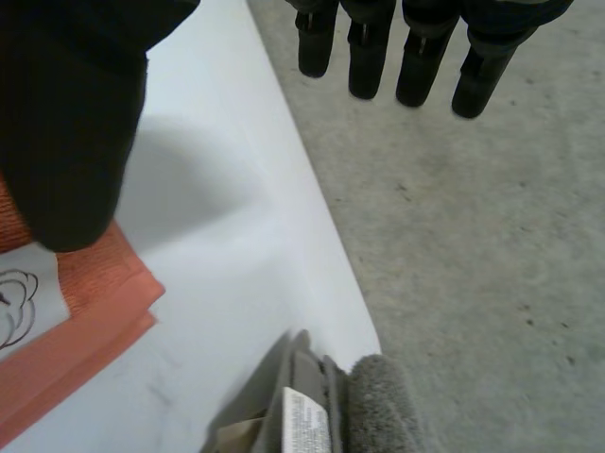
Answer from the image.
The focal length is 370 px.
Say the depth of the surface at (324, 119). Give it in inches. Digits only.
20

Please report the distance between the lens and the surface at (577, 260). Give it in inches. Digits only.
18

Compute the norm of the vector from the surface at (324, 119) to the surface at (577, 260). Give it in inches. Digits only.
15

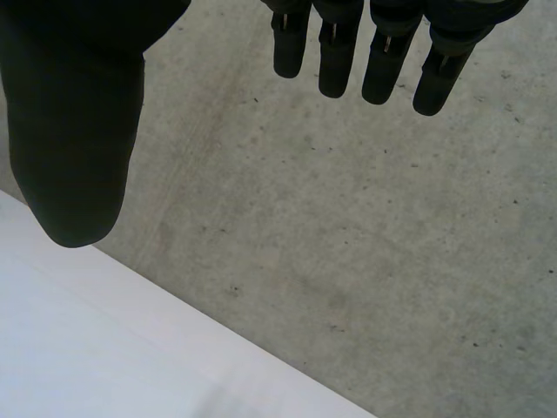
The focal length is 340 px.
Say the depth of the surface at (508, 52). Give it in inches. Digits only.
23

Please report the distance between the lens and the surface at (403, 173). Give it in inches. Digits only.
25

Compute the norm of the vector from the surface at (293, 194) to the surface at (370, 384). Give it in inches. Digits only.
15

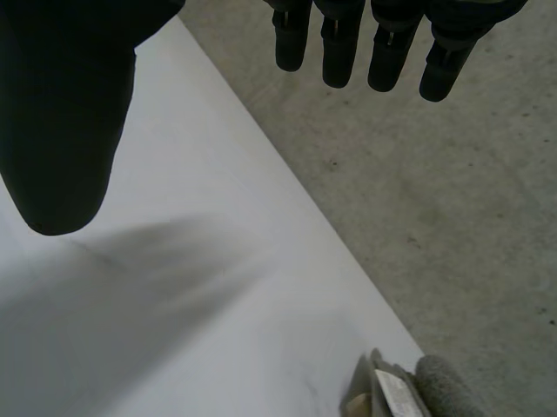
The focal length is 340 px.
Say the depth of the surface at (76, 371). Give it in inches. Digits only.
7

Please report the distance between the lens and the surface at (493, 393). Give it in inches. Digits only.
24

Compute the norm of the vector from the surface at (493, 393) to the surface at (327, 248). Give it in inches. Digits only.
16

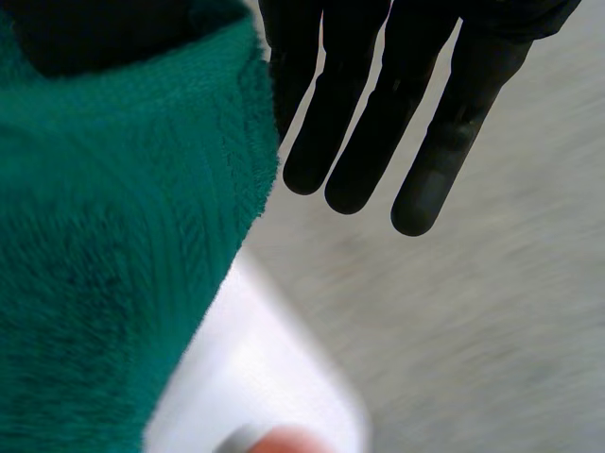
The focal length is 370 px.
Say the depth of the surface at (545, 224). Give it in inches. Digits only.
19

Please report the distance between the lens and the surface at (317, 414). Give it in inches. Digits only.
21

Compute the norm of the vector from the surface at (271, 428) to the surface at (591, 28). Give it in inches. Digits only.
24

